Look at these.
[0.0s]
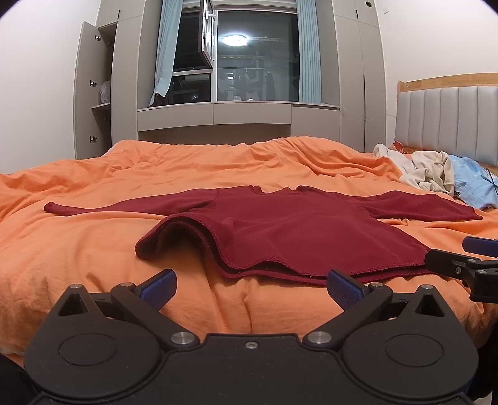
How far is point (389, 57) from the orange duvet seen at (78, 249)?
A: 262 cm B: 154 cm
A
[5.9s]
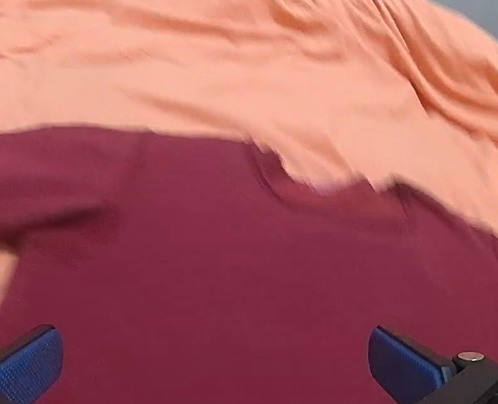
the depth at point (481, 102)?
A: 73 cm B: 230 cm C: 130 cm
A
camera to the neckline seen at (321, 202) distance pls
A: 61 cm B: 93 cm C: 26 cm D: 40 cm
D
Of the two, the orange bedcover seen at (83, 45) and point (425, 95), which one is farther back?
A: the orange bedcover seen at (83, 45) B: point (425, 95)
B
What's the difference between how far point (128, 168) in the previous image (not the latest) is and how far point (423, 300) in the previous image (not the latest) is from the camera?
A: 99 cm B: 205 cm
A
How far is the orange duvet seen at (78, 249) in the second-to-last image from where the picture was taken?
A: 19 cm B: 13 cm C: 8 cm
A
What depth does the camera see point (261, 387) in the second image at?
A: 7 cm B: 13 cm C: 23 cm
C
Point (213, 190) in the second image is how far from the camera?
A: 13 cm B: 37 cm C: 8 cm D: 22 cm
B
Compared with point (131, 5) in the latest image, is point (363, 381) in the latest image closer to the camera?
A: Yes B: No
A
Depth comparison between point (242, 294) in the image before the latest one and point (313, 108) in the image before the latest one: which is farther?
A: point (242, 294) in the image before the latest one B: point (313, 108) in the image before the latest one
B
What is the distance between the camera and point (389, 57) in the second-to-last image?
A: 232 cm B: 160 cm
B
